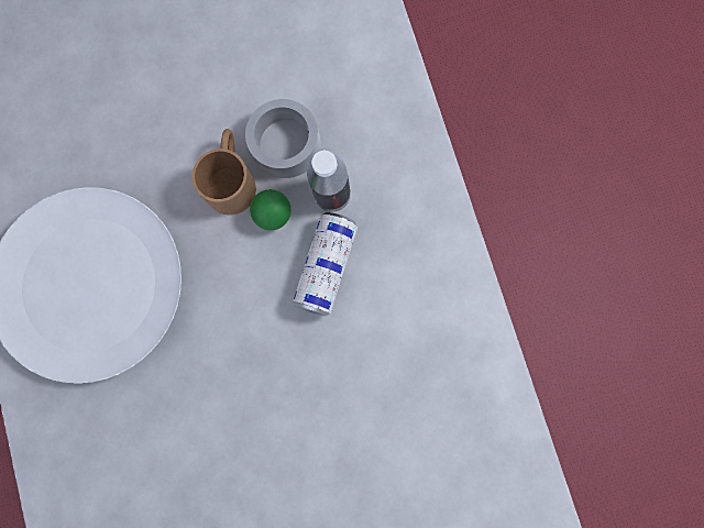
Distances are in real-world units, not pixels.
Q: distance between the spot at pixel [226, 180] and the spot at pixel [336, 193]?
0.191 metres

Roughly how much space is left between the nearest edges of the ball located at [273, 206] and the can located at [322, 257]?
0.041 metres

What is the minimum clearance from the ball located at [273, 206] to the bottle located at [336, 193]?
0.034 metres

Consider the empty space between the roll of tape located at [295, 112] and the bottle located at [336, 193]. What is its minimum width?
0.024 metres

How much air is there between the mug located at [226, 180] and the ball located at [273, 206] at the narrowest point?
0.008 metres

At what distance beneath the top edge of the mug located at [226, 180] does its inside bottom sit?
0.071 metres

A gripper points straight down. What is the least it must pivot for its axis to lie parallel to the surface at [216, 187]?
90 deg

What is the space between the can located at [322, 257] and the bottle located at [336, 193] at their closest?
0.010 metres

